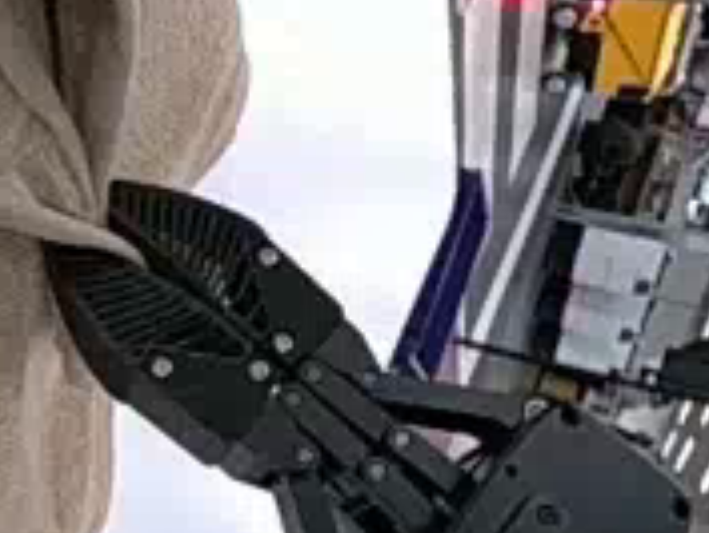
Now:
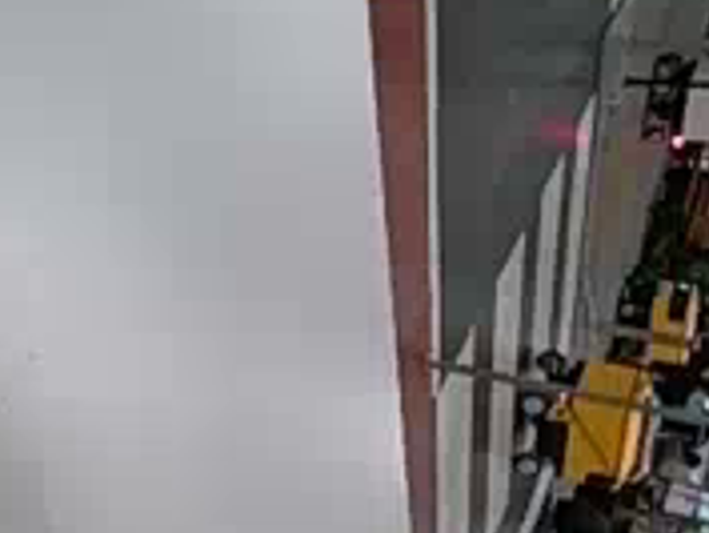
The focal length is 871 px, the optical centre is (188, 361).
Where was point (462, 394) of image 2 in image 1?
[491, 6]
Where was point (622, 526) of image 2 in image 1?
[651, 144]
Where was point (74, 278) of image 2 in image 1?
out of view
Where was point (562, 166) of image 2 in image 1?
out of view
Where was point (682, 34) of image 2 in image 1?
out of view
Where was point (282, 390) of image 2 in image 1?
out of view
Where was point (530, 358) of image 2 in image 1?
out of view
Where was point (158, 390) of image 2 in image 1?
out of view
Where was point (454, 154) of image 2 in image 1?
out of view
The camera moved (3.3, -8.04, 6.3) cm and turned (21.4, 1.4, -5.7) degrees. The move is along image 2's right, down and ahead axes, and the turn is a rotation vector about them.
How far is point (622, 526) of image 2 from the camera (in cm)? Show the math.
Match in image 1: (651, 144)
Lens distortion: small
Corrected for the turn = (651, 144) rotated by (-21.4, -1.4, 5.7) degrees = (621, 519)
Shift in y = 519 - 526 = -7 px, too small to triangulate
Depth by eye ≈ 767.6 cm
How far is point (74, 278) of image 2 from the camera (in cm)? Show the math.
Match in image 1: out of view, so can't triangulate
Depth by eye ≈ 27.7 cm
